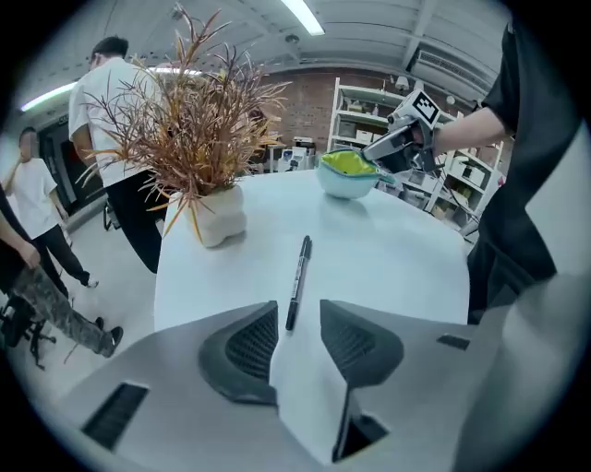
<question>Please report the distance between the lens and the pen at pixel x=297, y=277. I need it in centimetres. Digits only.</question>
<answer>16.4</answer>
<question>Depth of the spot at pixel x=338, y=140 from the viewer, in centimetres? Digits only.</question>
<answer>201.8</answer>
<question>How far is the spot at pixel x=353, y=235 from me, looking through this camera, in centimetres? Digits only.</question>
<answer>24.7</answer>
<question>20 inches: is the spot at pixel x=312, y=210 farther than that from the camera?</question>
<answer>No</answer>
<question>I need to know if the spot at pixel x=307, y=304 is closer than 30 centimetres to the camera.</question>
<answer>Yes</answer>
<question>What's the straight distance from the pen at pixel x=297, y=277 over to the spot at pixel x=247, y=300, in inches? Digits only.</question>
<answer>2.5</answer>
